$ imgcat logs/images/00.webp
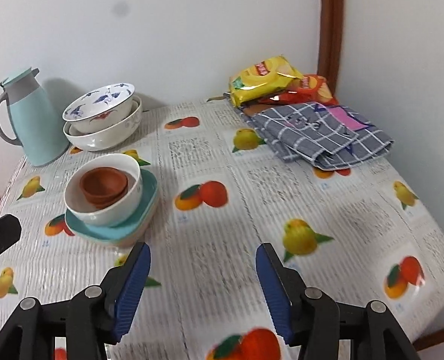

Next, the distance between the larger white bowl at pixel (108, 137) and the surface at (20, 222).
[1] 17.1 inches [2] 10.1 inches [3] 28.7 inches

[2]

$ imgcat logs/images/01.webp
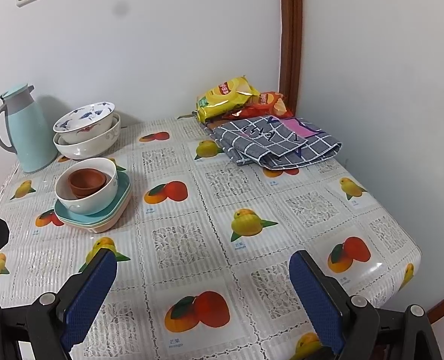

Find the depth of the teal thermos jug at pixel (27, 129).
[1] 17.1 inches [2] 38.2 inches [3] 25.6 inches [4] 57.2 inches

[1]

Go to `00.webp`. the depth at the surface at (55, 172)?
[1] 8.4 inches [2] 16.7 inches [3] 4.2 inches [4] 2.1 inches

[2]

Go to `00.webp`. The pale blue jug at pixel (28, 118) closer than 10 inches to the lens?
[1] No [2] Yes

[1]

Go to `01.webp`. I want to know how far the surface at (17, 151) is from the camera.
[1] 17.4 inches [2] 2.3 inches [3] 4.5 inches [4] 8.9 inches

[1]

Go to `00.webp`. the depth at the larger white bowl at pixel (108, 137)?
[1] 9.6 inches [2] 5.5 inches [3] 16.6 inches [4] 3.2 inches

[3]

